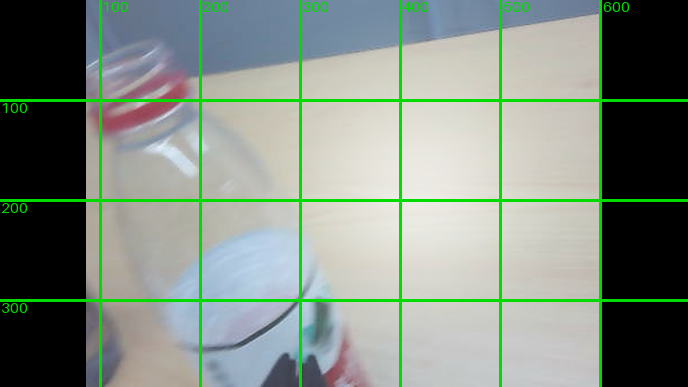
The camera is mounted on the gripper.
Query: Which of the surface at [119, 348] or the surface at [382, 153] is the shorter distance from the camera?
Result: surface at [119, 348]
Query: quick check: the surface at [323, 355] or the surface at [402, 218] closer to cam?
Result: surface at [323, 355]
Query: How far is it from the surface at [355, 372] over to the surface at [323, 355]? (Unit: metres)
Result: 0.031
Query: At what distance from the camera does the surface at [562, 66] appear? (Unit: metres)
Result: 0.558
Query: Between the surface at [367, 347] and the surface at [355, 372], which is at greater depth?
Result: surface at [367, 347]
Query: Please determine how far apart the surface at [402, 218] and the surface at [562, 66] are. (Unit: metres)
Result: 0.280
